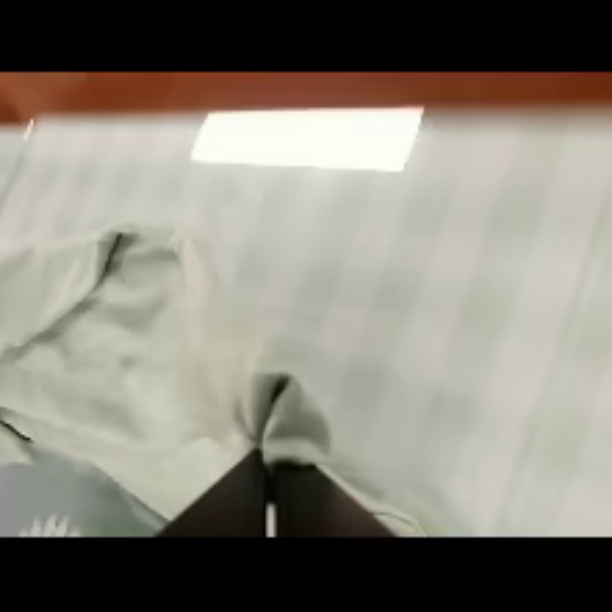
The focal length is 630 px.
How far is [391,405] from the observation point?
1.692ft

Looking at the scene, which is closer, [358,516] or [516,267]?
[358,516]

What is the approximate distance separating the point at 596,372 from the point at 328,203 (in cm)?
27.2

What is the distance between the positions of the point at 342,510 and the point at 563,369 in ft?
1.223

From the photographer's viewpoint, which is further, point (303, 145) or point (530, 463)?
point (303, 145)

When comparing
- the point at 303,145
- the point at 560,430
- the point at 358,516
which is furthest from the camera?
the point at 303,145

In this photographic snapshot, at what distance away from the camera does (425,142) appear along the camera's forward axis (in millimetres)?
574

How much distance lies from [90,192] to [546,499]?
1.935 feet

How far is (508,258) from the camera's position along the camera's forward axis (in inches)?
20.15

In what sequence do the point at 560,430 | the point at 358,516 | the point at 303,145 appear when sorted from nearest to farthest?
the point at 358,516 → the point at 560,430 → the point at 303,145

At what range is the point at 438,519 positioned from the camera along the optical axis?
46.9 centimetres

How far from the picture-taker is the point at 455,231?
0.538 m

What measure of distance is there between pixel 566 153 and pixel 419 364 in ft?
0.650

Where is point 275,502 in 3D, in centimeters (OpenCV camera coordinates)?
(-0.9, 5.6, 17.8)

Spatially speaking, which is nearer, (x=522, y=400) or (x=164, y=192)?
(x=522, y=400)

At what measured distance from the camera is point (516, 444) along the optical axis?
467 mm

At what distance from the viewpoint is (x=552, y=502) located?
1.461ft

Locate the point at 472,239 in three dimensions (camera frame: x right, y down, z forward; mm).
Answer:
(135, -54, 530)

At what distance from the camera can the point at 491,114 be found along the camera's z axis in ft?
1.856

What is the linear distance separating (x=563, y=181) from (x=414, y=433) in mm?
226

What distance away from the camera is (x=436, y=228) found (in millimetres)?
546

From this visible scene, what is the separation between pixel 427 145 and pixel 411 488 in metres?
0.295

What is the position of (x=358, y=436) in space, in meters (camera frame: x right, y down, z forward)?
(0.043, 0.107, 0.518)
